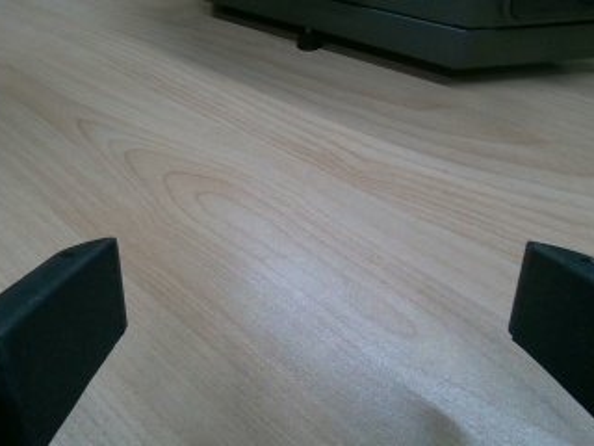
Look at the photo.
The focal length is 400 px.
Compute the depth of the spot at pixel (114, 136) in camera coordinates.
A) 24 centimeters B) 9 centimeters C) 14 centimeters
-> A)
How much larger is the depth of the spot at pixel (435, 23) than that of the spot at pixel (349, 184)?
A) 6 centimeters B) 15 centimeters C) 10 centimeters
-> A)
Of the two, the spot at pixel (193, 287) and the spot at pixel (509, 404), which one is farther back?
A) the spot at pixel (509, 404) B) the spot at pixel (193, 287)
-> B)
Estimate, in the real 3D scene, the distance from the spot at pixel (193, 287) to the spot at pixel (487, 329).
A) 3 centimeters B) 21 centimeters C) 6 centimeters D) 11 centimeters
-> D)
